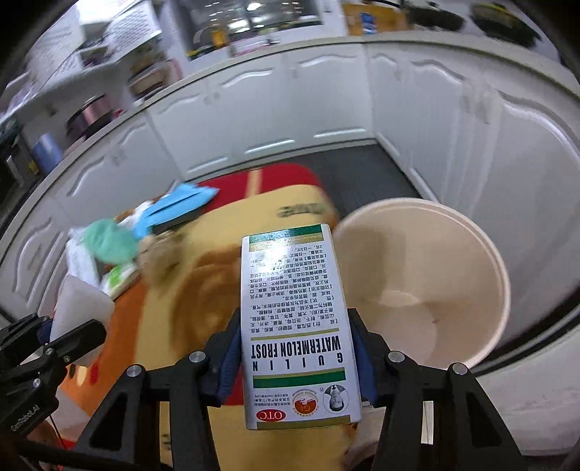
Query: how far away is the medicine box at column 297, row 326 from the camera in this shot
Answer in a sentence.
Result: It's 0.09 m away.
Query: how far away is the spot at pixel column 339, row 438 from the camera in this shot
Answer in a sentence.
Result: It's 0.11 m away.
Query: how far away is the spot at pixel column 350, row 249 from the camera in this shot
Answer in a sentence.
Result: It's 0.34 m away.
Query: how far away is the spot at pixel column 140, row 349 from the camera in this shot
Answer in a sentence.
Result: It's 0.18 m away.
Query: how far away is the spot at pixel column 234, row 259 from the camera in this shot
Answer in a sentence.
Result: It's 0.23 m away.
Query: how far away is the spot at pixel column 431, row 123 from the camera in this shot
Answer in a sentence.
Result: It's 0.57 m away.
